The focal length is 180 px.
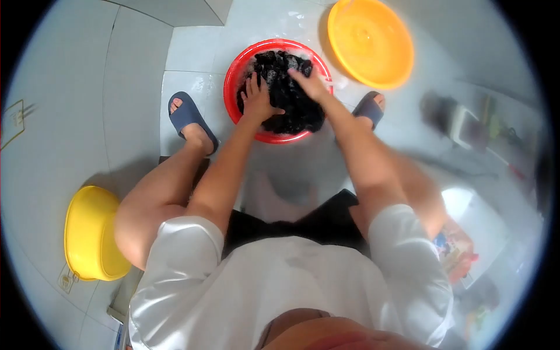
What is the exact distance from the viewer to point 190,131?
0.595 meters

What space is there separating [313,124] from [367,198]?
0.840 ft

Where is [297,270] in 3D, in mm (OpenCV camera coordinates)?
(32, 132, 212)

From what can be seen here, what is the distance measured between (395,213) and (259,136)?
50.3cm

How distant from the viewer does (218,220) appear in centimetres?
33.7

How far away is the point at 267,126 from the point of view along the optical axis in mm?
616

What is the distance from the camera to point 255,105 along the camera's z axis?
0.470 metres

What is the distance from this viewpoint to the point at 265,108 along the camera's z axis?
475 millimetres

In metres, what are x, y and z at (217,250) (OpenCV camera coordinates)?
(-0.098, 0.137, 0.282)

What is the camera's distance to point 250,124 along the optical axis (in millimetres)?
430

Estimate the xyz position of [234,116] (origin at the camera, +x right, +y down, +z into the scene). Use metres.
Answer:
(-0.134, -0.187, 0.589)

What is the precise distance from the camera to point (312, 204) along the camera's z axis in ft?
2.340

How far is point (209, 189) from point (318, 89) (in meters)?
0.359

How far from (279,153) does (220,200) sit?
1.386 feet

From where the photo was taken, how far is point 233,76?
525 mm

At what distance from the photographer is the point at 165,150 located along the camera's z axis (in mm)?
695
